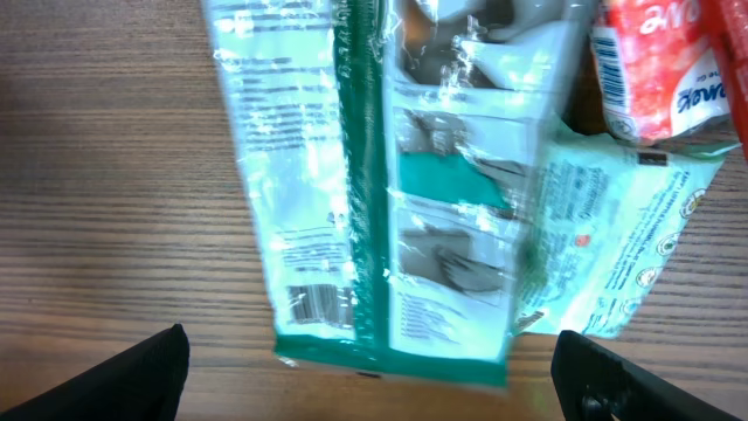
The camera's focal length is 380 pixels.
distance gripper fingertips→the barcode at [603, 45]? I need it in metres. about 0.124 m
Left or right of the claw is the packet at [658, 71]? right
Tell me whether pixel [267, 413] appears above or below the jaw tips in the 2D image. below
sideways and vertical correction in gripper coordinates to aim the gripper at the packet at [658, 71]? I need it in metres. right by 0.097 m, up by 0.061 m
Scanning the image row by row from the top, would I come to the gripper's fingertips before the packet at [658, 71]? no
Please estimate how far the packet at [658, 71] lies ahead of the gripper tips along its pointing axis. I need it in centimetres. about 6.3 cm
